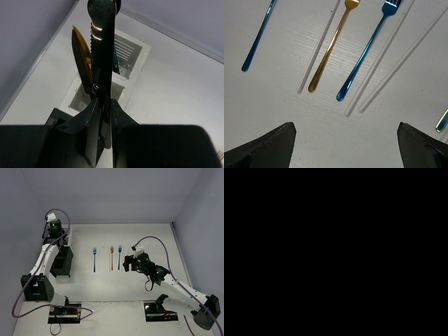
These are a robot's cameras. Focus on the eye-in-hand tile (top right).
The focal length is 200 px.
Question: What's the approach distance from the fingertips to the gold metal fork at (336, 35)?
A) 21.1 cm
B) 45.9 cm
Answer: A

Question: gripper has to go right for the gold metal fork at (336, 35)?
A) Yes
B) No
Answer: B

